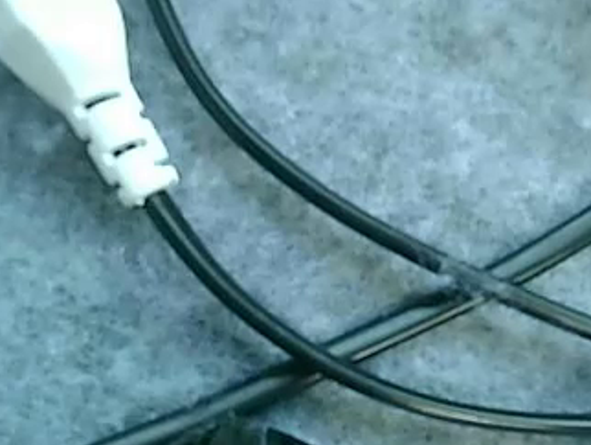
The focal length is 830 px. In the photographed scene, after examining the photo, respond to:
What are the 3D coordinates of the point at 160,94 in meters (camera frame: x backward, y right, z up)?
(-0.125, -0.020, 0.019)

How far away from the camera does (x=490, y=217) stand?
4.96 inches

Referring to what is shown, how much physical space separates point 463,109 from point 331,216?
2.8cm

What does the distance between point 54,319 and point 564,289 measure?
0.248 feet

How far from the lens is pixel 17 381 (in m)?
0.116

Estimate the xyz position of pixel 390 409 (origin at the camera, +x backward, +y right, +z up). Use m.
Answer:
(-0.120, 0.014, -0.027)

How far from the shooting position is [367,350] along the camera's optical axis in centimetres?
11.9

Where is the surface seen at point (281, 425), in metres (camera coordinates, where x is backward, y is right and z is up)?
(-0.118, -0.002, -0.029)

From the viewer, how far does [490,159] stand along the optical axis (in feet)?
0.419

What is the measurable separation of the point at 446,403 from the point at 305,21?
0.061 m

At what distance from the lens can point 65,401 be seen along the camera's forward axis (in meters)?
0.116

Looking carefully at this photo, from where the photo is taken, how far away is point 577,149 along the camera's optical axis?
5.07 inches

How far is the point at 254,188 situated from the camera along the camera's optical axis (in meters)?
0.124

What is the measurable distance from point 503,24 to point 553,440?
0.211ft

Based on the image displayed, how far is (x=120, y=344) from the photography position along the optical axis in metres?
0.118

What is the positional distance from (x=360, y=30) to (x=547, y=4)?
0.030 meters

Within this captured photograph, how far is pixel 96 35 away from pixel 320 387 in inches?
2.26

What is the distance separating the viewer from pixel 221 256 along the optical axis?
122mm
